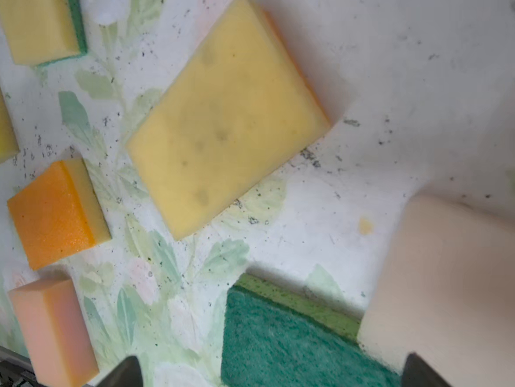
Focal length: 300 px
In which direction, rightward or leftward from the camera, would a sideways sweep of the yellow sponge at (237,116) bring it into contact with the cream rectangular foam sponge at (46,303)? leftward
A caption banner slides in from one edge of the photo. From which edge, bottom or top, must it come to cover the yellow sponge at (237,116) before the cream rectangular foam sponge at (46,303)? top
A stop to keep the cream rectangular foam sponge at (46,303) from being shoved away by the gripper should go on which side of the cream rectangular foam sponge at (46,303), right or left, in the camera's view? left
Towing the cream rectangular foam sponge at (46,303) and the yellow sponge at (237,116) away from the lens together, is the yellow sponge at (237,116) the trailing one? yes
